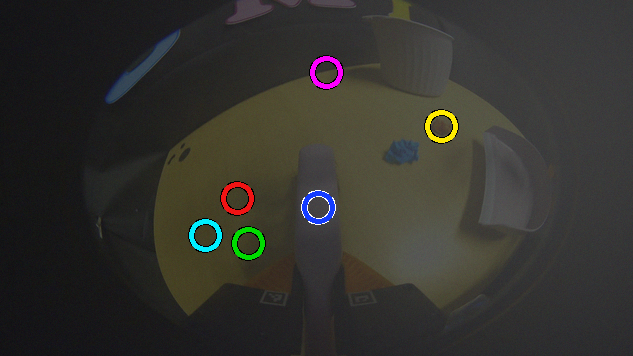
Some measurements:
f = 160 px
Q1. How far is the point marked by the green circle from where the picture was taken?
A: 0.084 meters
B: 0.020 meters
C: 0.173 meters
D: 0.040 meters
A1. C: 0.173 meters

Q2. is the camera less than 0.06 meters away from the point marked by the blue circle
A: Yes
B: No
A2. B: No

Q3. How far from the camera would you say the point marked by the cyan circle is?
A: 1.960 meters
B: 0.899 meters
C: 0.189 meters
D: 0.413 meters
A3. C: 0.189 meters

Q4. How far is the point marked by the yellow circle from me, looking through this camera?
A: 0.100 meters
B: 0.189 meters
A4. B: 0.189 meters

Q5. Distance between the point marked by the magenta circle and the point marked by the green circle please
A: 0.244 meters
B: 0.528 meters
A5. B: 0.528 meters

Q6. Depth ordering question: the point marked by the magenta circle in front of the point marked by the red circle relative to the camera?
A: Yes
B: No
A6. B: No

